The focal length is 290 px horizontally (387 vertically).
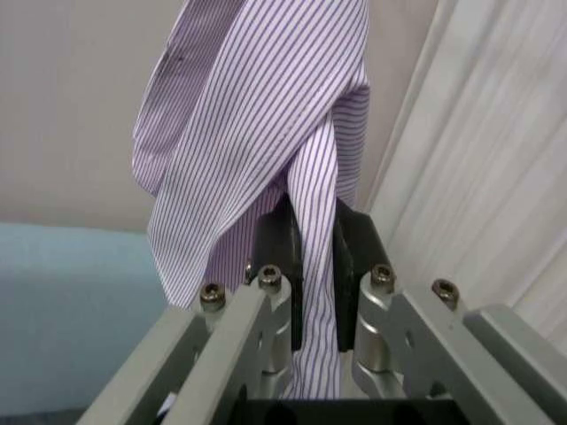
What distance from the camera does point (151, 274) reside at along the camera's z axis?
685 millimetres

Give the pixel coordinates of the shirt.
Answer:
(266, 116)

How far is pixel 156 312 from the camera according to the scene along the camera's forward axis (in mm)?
690
